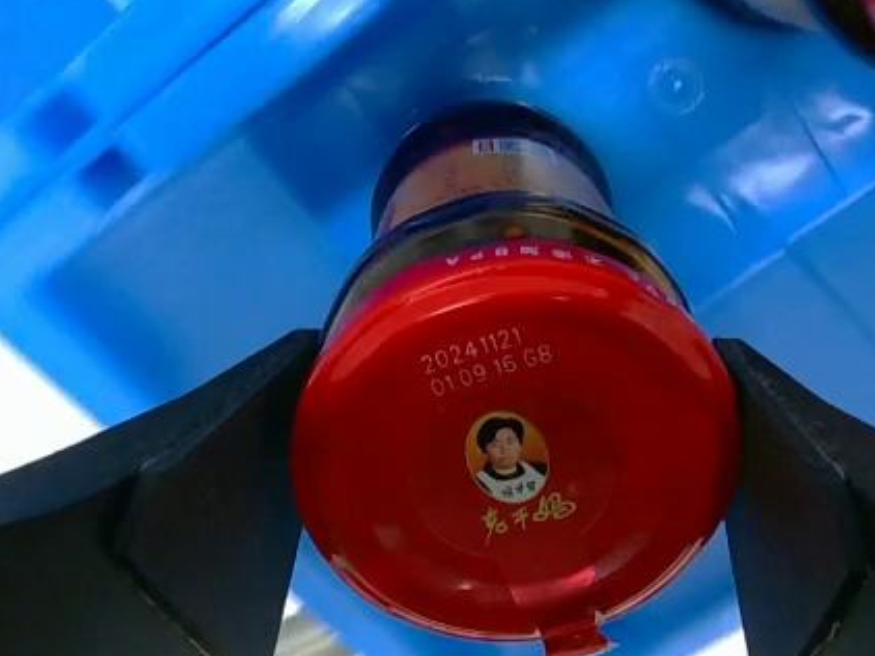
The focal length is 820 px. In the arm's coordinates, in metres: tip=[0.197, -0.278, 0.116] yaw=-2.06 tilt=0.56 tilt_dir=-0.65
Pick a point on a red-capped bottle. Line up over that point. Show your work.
Red-capped bottle: at (511, 430)
Spot straight below the gripper: (517, 354)
Offset right in the picture: about -0.004 m
Offset up in the picture: about 0.009 m (measured parallel to the ground, though from here the point appears below the landing spot)
Picture right, in the arm's axes = (cos(yaw), sin(yaw)) = (cos(-2.06), sin(-2.06)) = (-0.470, -0.883)
Picture up, in the arm's axes = (-sin(yaw), cos(yaw)) = (0.883, -0.470)
Move = offset right * picture right + offset up * picture up = -0.004 * (-0.470, -0.883) + 0.009 * (0.883, -0.470) = (0.010, -0.001) m
New position = tip + move = (0.197, -0.278) + (0.010, -0.001) = (0.207, -0.279) m
Distance to move = sqrt(0.010^2 + (-0.001)^2) = 0.010 m
Lined up already (within 0.02 m)? 0.010 < 0.02, so yes
